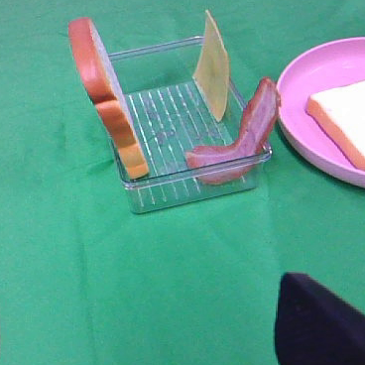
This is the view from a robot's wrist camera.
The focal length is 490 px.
* **the plate at pixel x=294, y=114 L-R distance from jaws:** 171 mm right
* **the bread slice at pixel x=107, y=95 distance to camera:** 394 mm
* **the bread slice at pixel x=107, y=95 left-right offset:** 17 mm left
